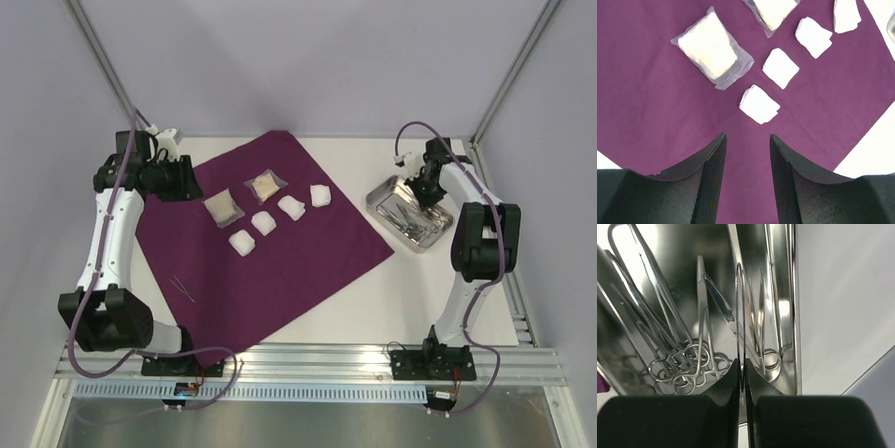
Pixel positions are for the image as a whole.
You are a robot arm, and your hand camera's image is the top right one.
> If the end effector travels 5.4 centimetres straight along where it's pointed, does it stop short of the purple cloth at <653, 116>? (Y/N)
Y
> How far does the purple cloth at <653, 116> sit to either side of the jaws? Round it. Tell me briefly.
Should be 17 centimetres left.
